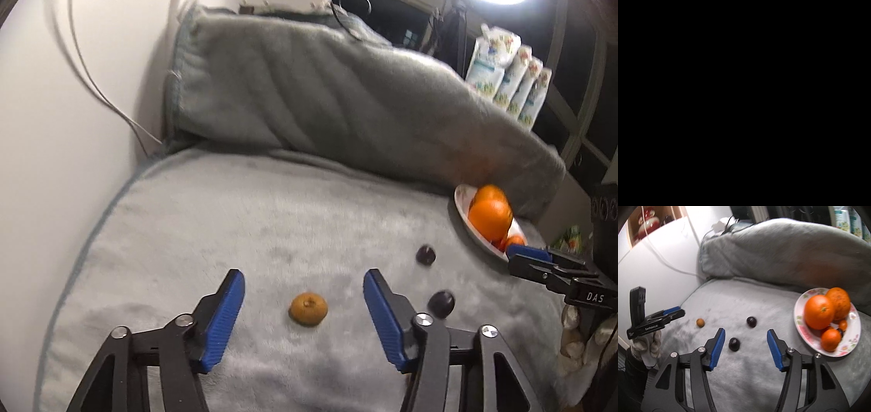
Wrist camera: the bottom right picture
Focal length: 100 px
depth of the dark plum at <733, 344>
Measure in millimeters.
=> 180 mm
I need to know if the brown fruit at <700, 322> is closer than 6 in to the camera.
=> no
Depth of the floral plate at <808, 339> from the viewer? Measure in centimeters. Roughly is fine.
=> 13 cm
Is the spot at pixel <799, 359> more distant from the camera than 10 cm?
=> no
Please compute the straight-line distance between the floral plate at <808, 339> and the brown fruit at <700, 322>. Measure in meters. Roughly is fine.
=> 0.27 m
